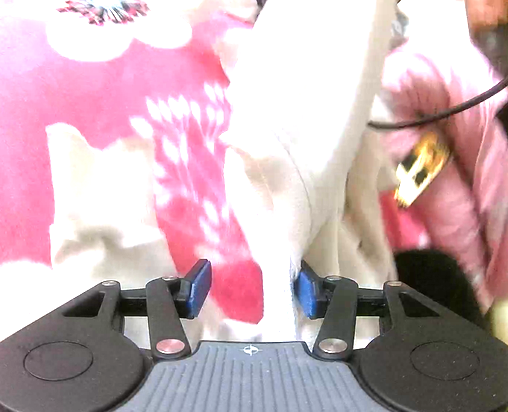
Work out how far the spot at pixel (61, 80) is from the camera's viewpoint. 6.2 inches.
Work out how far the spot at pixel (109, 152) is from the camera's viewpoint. 6.4 inches.
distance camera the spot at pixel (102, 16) 8.2 inches.
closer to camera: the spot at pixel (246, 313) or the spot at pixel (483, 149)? The spot at pixel (246, 313).
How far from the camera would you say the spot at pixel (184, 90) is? 9.1 inches.
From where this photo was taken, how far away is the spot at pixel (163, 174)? 7.2 inches.
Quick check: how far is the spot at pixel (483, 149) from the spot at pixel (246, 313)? 19.3 inches.
